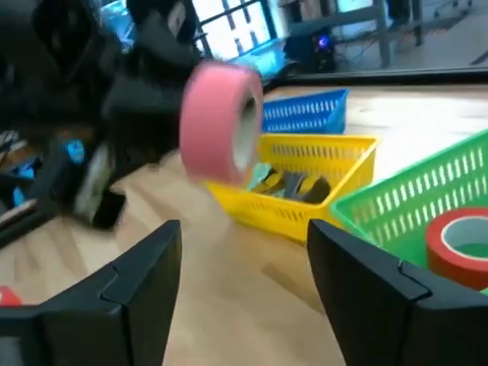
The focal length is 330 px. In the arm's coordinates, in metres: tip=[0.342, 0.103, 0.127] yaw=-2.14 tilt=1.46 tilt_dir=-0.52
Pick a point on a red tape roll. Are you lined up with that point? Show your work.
Red tape roll: pixel (478, 244)
Where the gripper would land if lowered vertically: below the image
Gap right in the image: about 0.125 m
Gap up in the image: about 0.096 m
Image right, in the arm's axes = (cos(yaw), sin(yaw)) = (cos(-2.14), sin(-2.14)) = (-0.539, -0.842)
Image up, in the arm's axes = (-sin(yaw), cos(yaw)) = (0.842, -0.539)
Move = gap right * image right + gap up * image up = 0.125 * (-0.539, -0.842) + 0.096 * (0.842, -0.539) = (0.013, -0.157) m
Target = tip + move = (0.342, 0.103) + (0.013, -0.157) = (0.355, -0.054) m
Distance to move = sqrt(0.013^2 + (-0.157)^2) = 0.158 m
Lined up (within 0.02 m)? 0.158 >= 0.02, so no
